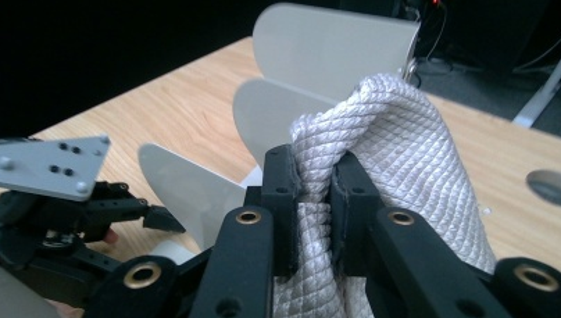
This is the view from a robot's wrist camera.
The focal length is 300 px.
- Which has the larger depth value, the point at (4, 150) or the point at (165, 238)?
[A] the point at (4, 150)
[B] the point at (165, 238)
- [B]
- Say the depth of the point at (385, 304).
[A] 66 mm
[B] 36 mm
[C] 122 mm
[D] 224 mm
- [A]
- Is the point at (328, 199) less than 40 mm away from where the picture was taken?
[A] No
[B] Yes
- [A]
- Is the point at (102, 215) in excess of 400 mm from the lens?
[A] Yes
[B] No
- [B]
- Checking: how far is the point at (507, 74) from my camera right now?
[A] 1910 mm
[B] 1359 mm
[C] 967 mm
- [B]
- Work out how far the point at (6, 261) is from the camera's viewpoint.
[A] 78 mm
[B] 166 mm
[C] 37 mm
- [B]
